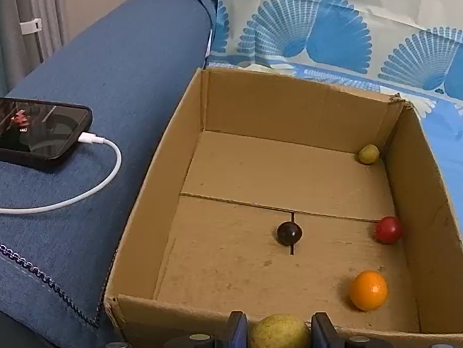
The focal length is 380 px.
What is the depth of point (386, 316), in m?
0.367
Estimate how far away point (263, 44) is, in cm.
67.8
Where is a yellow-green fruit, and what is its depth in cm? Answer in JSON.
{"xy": [281, 338], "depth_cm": 13.2}
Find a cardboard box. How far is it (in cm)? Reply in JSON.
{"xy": [255, 150], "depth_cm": 50.5}
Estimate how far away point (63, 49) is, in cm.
39.7
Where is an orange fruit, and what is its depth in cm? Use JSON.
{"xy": [369, 287], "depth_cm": 34.8}
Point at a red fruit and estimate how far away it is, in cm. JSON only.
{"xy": [389, 227], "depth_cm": 42.1}
